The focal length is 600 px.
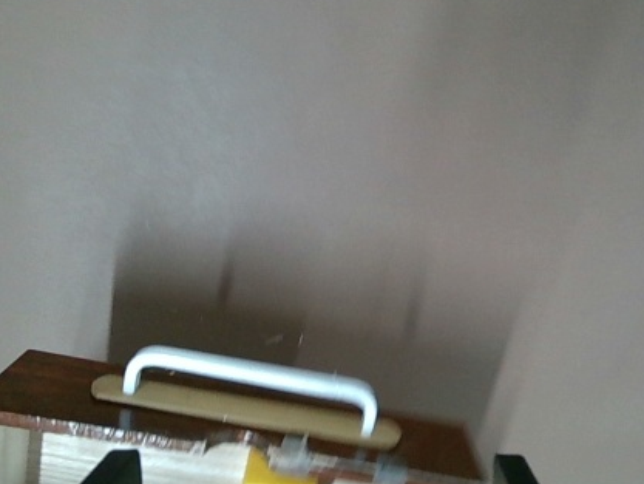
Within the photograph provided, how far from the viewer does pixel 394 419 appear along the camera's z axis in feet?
1.406

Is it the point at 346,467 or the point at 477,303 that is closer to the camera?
the point at 346,467

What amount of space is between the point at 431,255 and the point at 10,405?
33.1cm

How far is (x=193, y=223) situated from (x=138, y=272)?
0.069 m

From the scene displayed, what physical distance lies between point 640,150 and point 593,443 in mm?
290

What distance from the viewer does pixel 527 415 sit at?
22.15 inches

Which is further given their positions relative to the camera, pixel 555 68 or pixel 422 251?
pixel 422 251

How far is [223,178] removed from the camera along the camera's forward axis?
0.503m

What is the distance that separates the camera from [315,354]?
55.0cm

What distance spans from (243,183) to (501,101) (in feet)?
0.726

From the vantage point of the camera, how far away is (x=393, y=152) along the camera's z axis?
491mm

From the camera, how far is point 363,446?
1.270ft

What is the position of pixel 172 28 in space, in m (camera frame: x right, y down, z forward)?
(-0.114, -0.164, 0.469)

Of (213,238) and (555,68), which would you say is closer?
(555,68)

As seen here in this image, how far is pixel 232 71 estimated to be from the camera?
0.477 metres

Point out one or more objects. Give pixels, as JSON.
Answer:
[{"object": "handle", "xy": [250, 381]}]

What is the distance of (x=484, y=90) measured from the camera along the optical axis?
18.63 inches

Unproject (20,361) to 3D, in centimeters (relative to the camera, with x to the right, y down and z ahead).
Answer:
(-20.3, 8.1, 41.5)
